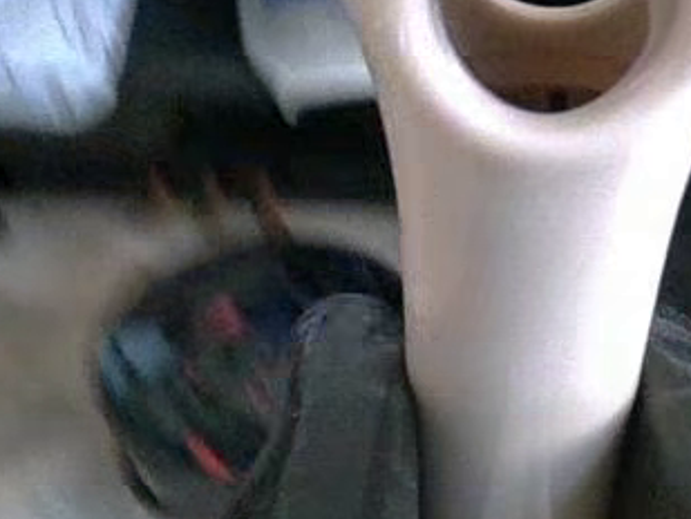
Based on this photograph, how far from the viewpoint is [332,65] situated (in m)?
0.708

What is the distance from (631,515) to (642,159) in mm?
36

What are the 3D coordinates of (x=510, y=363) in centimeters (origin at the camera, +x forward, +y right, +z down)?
(7.0, 1.3, 0.8)

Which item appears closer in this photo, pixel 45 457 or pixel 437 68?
pixel 437 68

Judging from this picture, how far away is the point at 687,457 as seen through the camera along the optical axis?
66mm

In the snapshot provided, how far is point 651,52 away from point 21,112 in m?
0.744

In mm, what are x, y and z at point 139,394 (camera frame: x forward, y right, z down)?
(753, -166, 111)

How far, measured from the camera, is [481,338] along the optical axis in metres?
0.070

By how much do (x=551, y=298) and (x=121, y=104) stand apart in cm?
73.0

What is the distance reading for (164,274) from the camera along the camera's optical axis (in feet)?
2.740

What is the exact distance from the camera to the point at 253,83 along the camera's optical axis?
0.745m

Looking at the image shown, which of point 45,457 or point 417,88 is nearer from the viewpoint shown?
point 417,88

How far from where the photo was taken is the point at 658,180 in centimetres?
6.1

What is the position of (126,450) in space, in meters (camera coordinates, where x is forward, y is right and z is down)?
(0.742, -0.175, 0.155)

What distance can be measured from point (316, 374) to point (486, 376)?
1.6 centimetres

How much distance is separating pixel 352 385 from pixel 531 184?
26 millimetres

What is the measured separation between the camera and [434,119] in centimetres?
6.1

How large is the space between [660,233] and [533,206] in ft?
0.038

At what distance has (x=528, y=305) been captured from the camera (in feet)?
0.218

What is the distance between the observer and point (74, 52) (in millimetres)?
720
